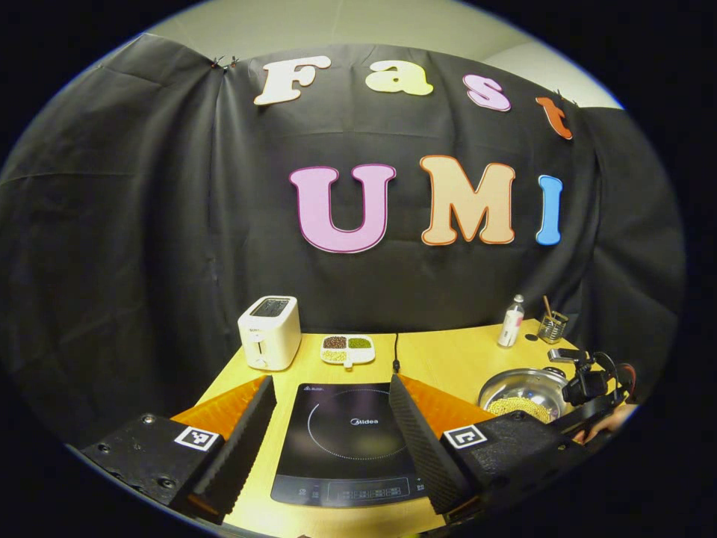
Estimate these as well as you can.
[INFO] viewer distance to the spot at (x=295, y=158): 63 cm.
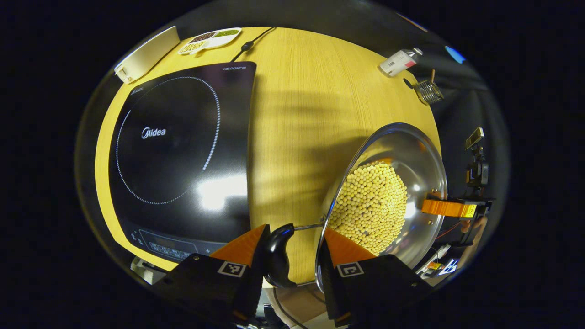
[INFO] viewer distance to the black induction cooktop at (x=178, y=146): 14 cm.
